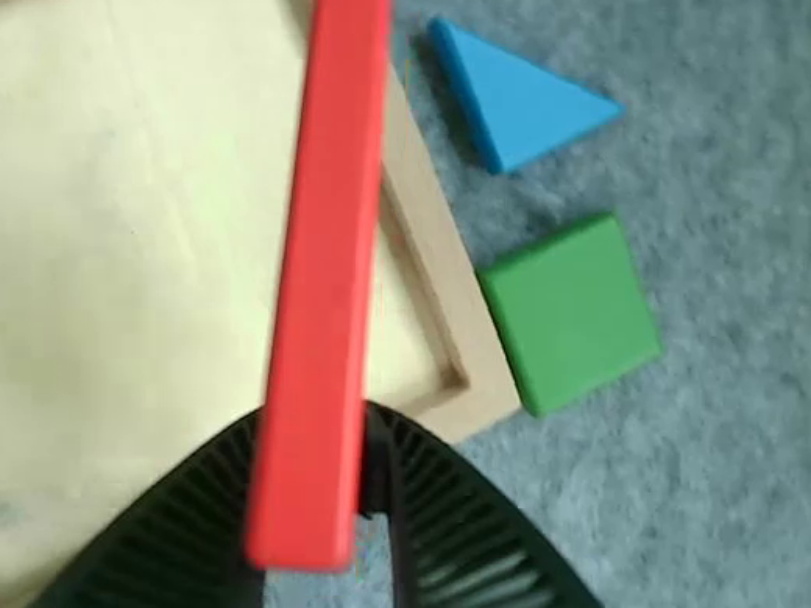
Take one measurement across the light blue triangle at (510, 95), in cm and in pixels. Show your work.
True size ≈ 2.3 cm
Edge pixels: (480, 160), (528, 60)
Size in the image = √((528 − 480)² + (160 − 60)²) = 111 px
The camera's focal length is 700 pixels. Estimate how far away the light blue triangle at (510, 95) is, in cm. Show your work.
Depth = focal length × true size / size in the image = 700 × 2.3 / 111 = 14.5 cm
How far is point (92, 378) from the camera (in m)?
0.137
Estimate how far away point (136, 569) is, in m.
0.083
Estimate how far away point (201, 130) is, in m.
0.139
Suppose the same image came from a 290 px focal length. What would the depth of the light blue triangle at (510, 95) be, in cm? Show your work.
Depth = focal length × true size / size in the image = 290 × 2.3 / 111 = 6.0 cm
